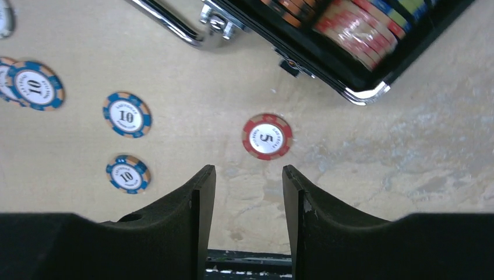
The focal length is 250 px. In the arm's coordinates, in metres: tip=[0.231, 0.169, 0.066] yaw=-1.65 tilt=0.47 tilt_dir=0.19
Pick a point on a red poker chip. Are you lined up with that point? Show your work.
Red poker chip: at (266, 133)
Where the gripper would land: (259, 133)
Offset right in the image ≈ 0.006 m
Offset up in the image ≈ -0.001 m
Image right, in the arm's axes = (cos(yaw), sin(yaw)) = (cos(-1.65), sin(-1.65)) = (-0.079, -0.997)
Image up, in the arm's axes = (-sin(yaw), cos(yaw)) = (0.997, -0.079)
Move = offset right × image right + offset up × image up = 0.006 × (-0.079, -0.997) + (-0.001) × (0.997, -0.079) = (-0.001, -0.006) m
Goal = tip + move = (0.231, 0.169) + (-0.001, -0.006) = (0.230, 0.163) m
Distance to move = √((-0.001)² + (-0.006)²) = 0.006 m
Lined up (within 0.02 m)? 0.006 < 0.02, so yes
